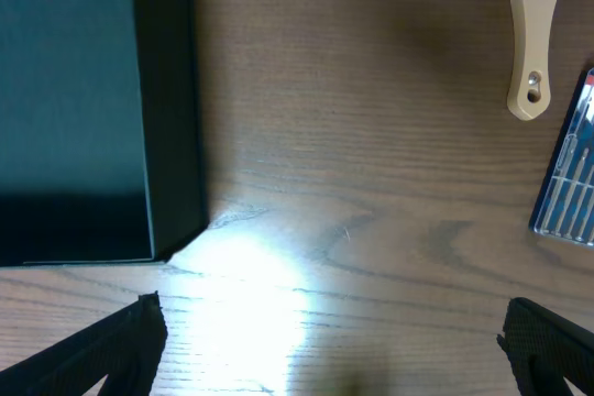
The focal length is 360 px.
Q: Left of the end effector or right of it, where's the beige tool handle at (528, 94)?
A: Right.
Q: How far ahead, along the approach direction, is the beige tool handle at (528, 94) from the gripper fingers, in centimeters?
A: 20.0 cm.
